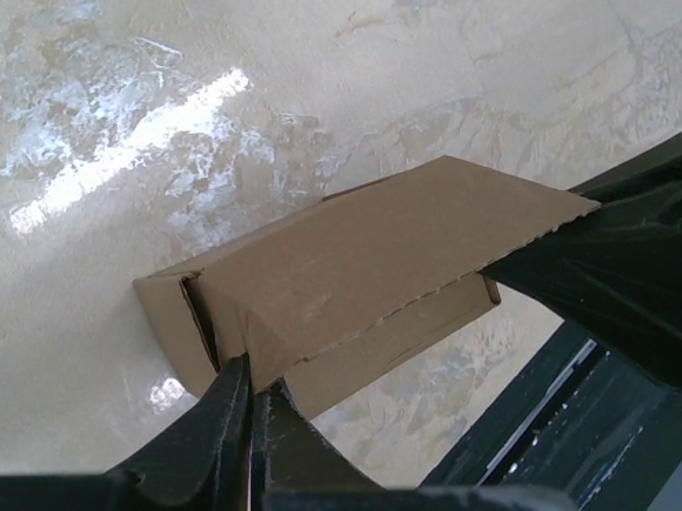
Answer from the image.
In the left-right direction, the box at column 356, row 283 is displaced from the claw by 0.026 metres to the right.
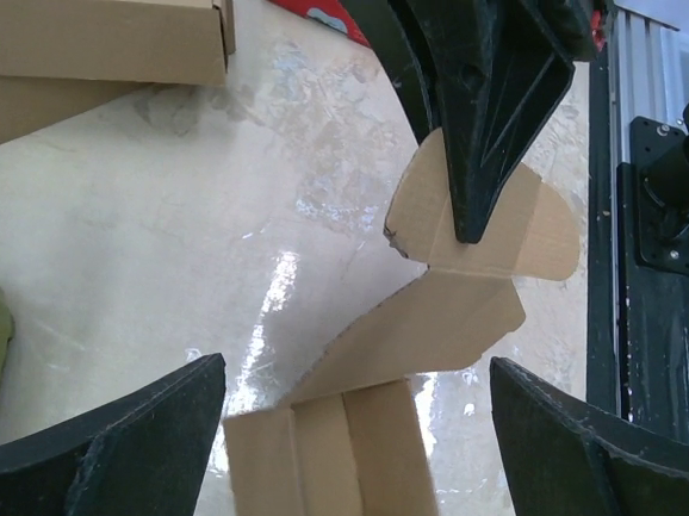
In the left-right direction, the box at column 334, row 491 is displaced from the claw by 0.024 metres to the left.
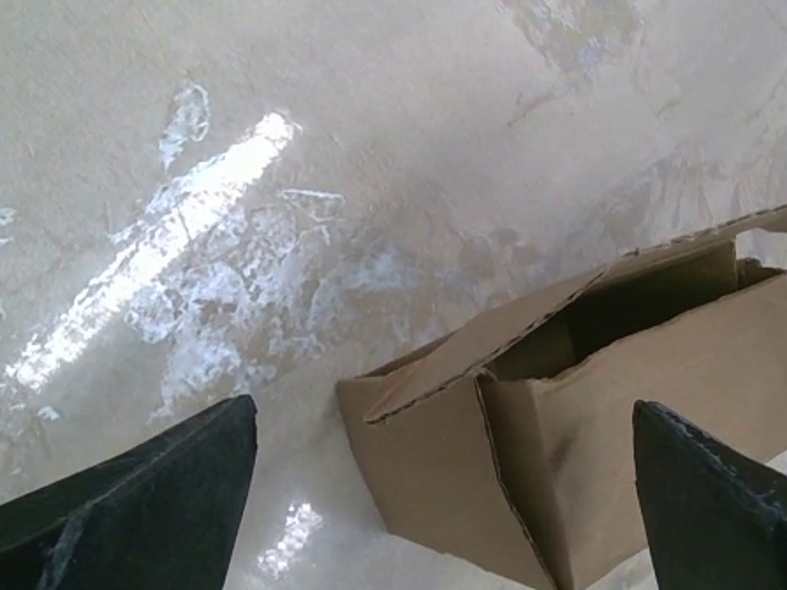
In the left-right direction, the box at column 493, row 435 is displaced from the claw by 0.012 metres to the right.
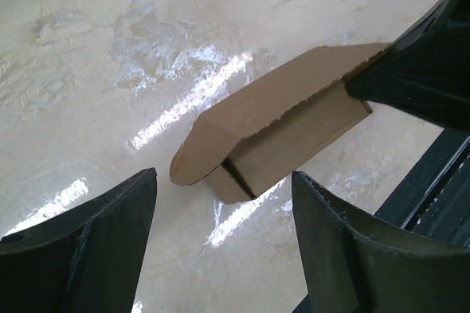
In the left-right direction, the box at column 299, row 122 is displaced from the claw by 0.048 metres to the right.
